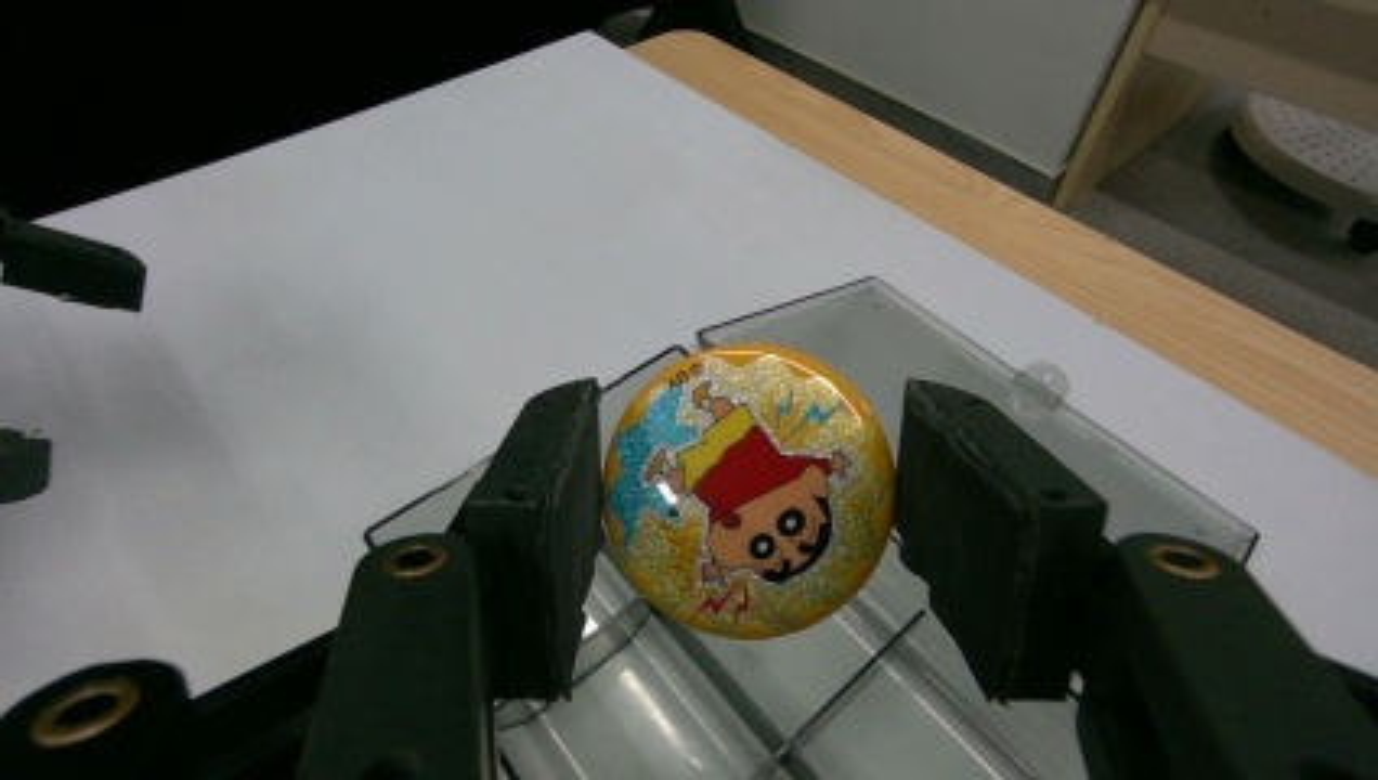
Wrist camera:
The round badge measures 4 cm across.
